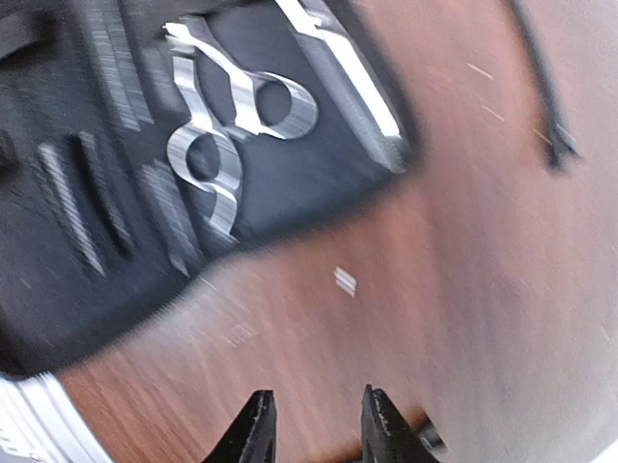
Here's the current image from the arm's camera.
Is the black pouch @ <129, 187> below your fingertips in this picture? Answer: No.
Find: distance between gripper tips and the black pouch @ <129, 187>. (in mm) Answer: Close to 106 mm.
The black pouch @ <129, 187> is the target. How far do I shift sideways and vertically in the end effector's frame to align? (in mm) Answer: Go 75 mm to the left and 56 mm up.
